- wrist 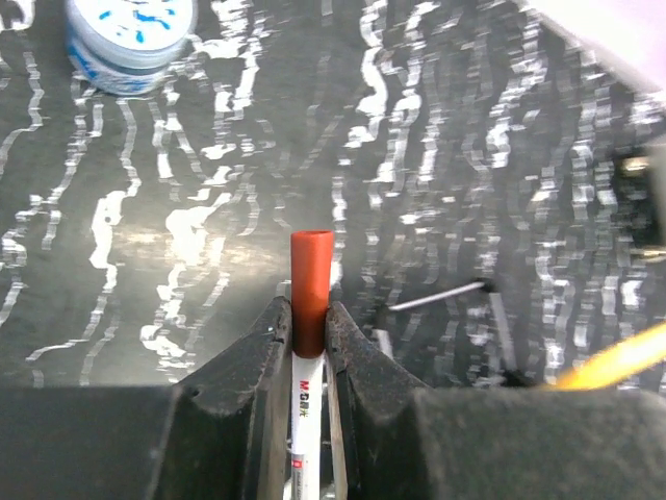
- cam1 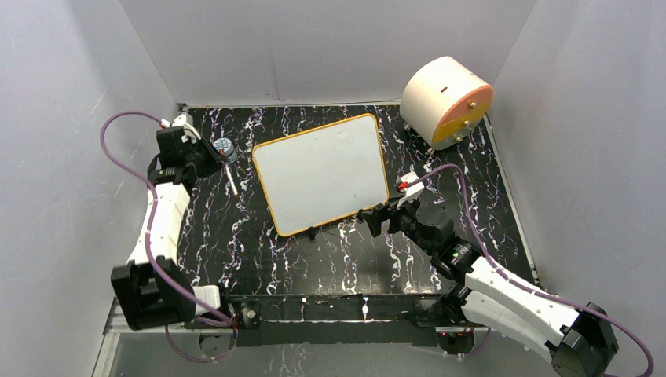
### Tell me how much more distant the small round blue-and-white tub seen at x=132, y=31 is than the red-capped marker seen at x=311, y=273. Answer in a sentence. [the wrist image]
Along the optical axis, the small round blue-and-white tub seen at x=132, y=31 is offset behind the red-capped marker seen at x=311, y=273 by 4.1 inches.

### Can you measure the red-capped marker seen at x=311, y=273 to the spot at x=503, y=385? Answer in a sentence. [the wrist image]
The vector from the red-capped marker seen at x=311, y=273 to the spot at x=503, y=385 has a length of 16.9 inches.

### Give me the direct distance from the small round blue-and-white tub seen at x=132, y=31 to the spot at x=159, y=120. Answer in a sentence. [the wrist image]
A string stretched from the small round blue-and-white tub seen at x=132, y=31 to the spot at x=159, y=120 would measure 3.1 inches.

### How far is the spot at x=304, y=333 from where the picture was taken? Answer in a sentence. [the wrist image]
The distance between the lens and the spot at x=304, y=333 is 5.4 inches.

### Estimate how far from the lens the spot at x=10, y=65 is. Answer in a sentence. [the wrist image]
The camera sees the spot at x=10, y=65 at a depth of 10.3 inches.

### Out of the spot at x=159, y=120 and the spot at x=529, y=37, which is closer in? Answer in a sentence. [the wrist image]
Of the spot at x=159, y=120 and the spot at x=529, y=37, the shallower in depth is the spot at x=159, y=120.

